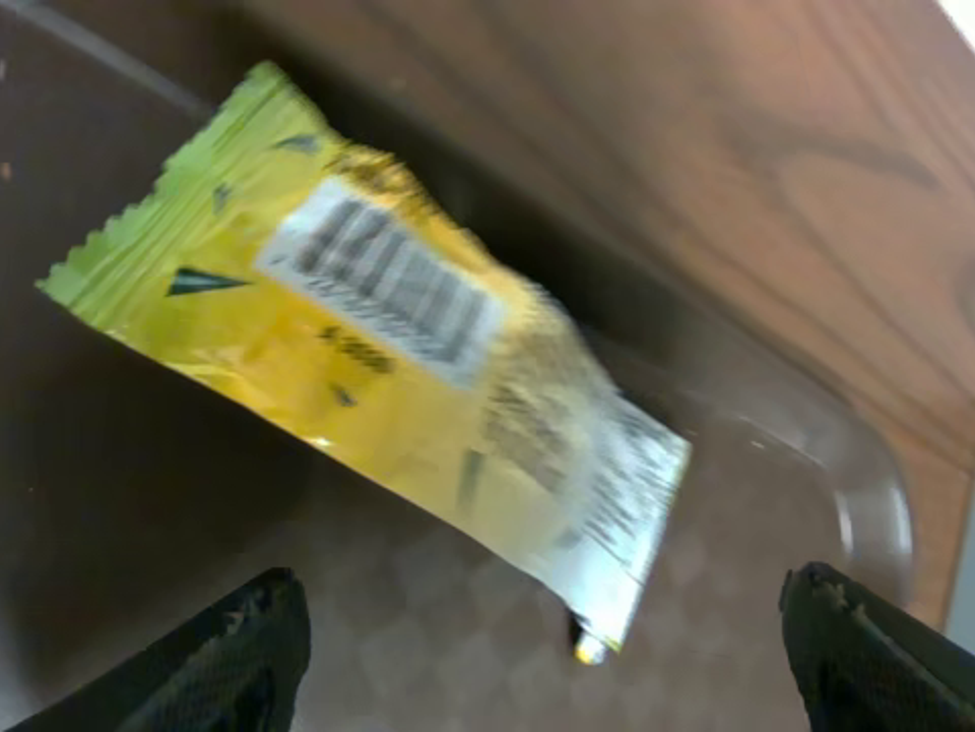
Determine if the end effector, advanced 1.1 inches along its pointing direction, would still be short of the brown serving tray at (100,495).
Nope.

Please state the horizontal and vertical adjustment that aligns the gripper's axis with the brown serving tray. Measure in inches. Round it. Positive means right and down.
-3, +0

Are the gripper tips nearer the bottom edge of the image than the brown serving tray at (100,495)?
Yep.

